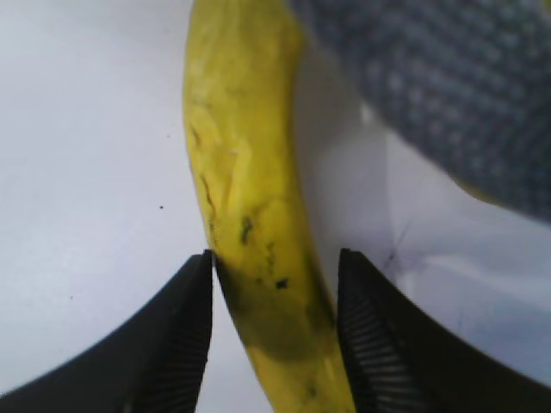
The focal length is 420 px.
> Depth of the banana seen at (250,155) from the viewer?
105 millimeters from the camera.
> Find the depth of the spot at pixel (508,281).
About 157 millimeters.
> Hey, which is nearer the camera, the spot at pixel (269,138) or the spot at pixel (450,226)?
The closer one is the spot at pixel (269,138).
